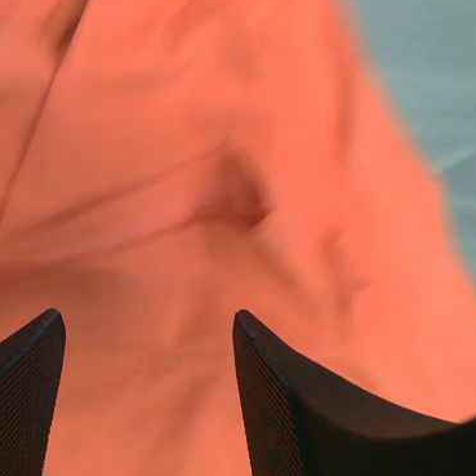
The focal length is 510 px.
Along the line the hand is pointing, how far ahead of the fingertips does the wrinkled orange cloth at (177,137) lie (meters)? 0.09
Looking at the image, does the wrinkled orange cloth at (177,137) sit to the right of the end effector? yes
